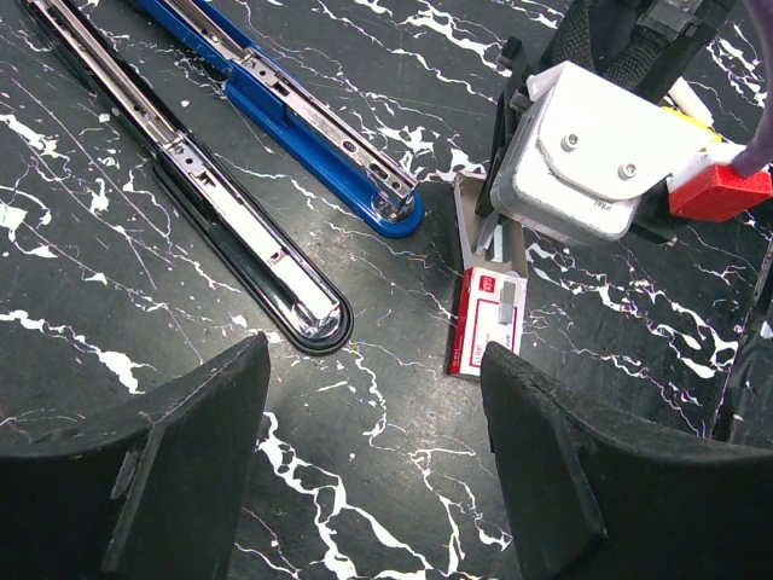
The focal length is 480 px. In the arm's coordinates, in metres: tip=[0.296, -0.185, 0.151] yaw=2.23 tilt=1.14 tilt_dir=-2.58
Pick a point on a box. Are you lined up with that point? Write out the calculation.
Box: at (489, 314)
Spot straight below the gripper: (327, 384)
Offset right in the image ≈ 0.096 m
Offset up in the image ≈ 0.042 m
Image right, in the arm's axes = (cos(yaw), sin(yaw)) = (cos(2.23), sin(2.23)) = (-0.612, 0.790)
Image up, in the arm's axes = (-sin(yaw), cos(yaw)) = (-0.790, -0.612)
Move = offset right · image right + offset up · image up = 0.096 · (-0.612, 0.790) + 0.042 · (-0.790, -0.612) = (-0.092, 0.050) m
New position = tip + move = (0.296, -0.185) + (-0.092, 0.050) = (0.204, -0.135) m
Distance to move = √((-0.092)² + 0.050²) = 0.105 m
Lined up (within 0.02 m)? 0.105 ≥ 0.02, so no
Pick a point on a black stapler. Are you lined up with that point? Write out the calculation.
Black stapler: at (181, 157)
Spot straight below the gripper: (327, 384)
Offset right in the image ≈ -0.090 m
Offset up in the image ≈ 0.122 m
Image right, in the arm's axes = (cos(yaw), sin(yaw)) = (cos(2.23), sin(2.23)) = (-0.612, 0.790)
Image up, in the arm's axes = (-sin(yaw), cos(yaw)) = (-0.790, -0.612)
Move = offset right · image right + offset up · image up = -0.090 · (-0.612, 0.790) + 0.122 · (-0.790, -0.612) = (-0.041, -0.146) m
New position = tip + move = (0.296, -0.185) + (-0.041, -0.146) = (0.255, -0.331) m
Distance to move = √((-0.041)² + (-0.146)²) = 0.152 m
Lined up (within 0.02 m)? 0.152 ≥ 0.02, so no
